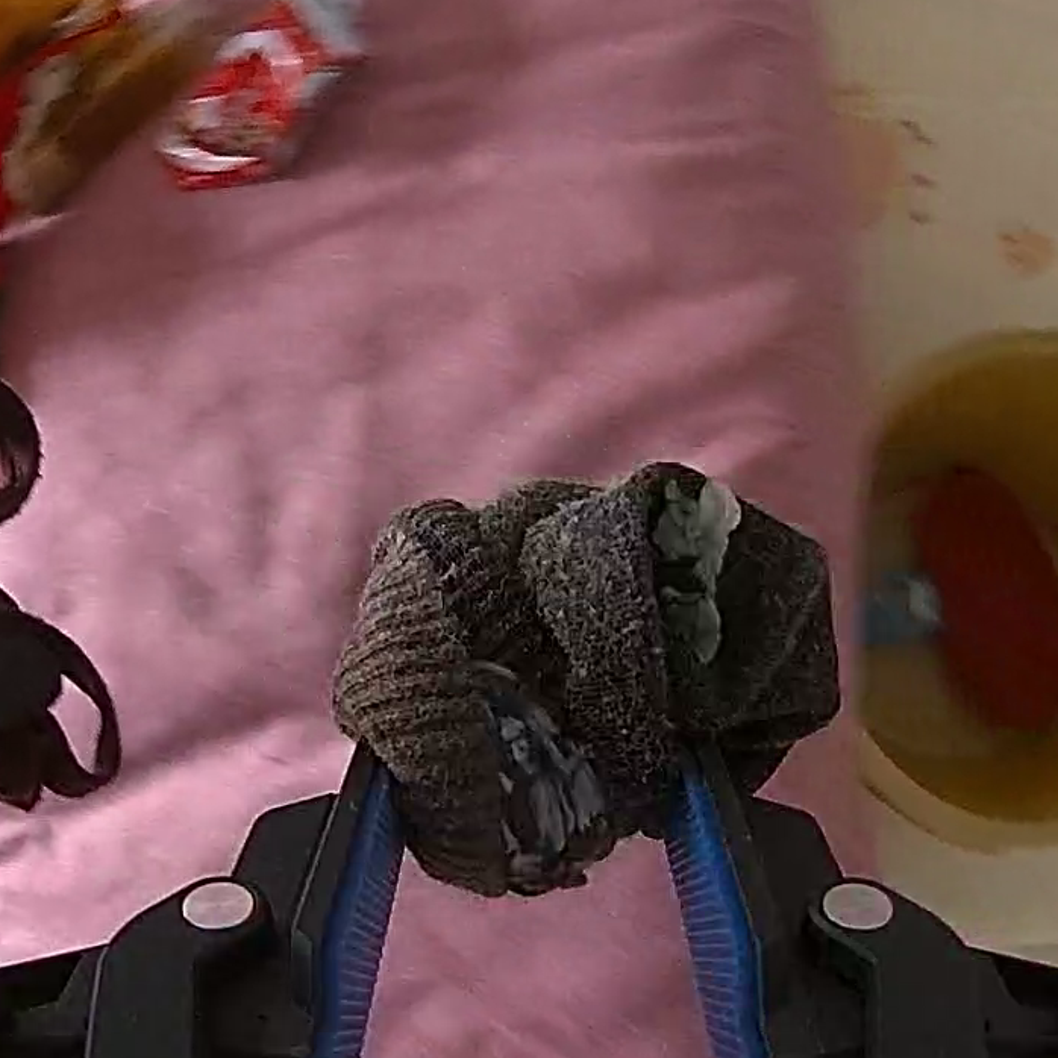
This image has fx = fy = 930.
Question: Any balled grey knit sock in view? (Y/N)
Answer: Y

